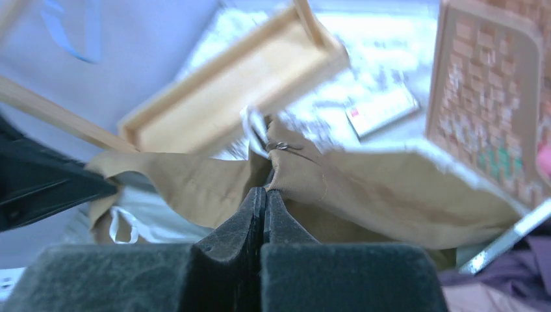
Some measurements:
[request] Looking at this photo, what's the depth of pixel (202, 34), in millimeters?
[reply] ~886 millimeters.
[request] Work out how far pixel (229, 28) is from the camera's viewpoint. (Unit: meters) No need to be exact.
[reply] ~0.82 meters.
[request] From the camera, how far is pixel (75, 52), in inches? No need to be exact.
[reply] ~25 inches.
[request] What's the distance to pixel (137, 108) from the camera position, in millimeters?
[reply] ~792 millimeters.
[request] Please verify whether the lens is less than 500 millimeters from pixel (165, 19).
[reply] Nope.
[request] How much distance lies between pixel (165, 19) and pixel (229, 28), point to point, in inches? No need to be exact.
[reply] ~7 inches.
